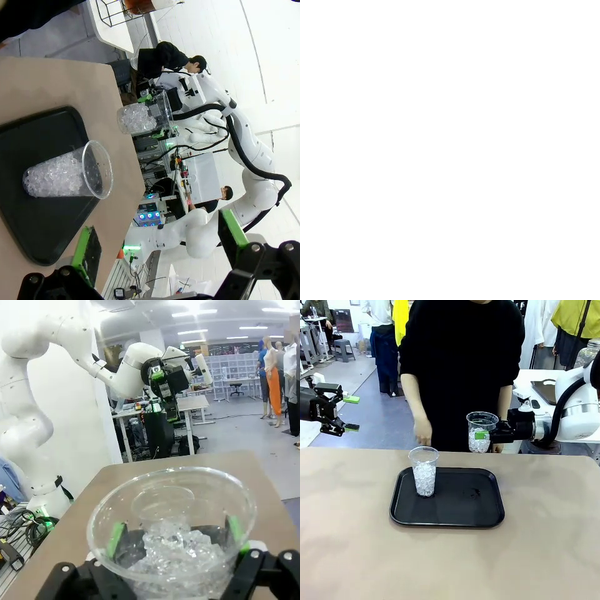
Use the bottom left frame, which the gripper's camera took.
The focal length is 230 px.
Question: Estimate the camera's range to the point at (x=189, y=339). No need to be exact. Spell it out.
Answer: five hundred twenty-four centimetres

Question: Depth to the point at (x=145, y=397), please. No need to be exact. Spell it out.
Answer: three hundred thirty-five centimetres

Question: camera to the point at (x=43, y=523) longer than camera to the point at (x=12, y=497)?
Answer: no

Question: Which of the two, the point at (x=164, y=465) or the point at (x=130, y=336), is further from the camera?
Answer: the point at (x=130, y=336)

